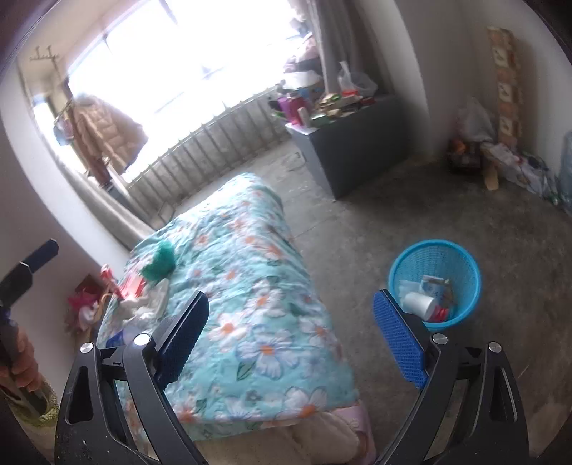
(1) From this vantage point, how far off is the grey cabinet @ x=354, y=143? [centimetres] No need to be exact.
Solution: 99 cm
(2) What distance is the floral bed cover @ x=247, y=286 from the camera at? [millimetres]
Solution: 323 mm
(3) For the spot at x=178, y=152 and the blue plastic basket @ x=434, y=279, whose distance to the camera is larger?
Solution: the spot at x=178, y=152
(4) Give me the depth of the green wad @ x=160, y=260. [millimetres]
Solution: 430 mm
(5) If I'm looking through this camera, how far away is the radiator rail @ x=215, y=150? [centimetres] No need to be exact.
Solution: 210 cm
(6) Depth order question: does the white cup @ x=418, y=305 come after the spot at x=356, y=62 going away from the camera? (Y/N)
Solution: N
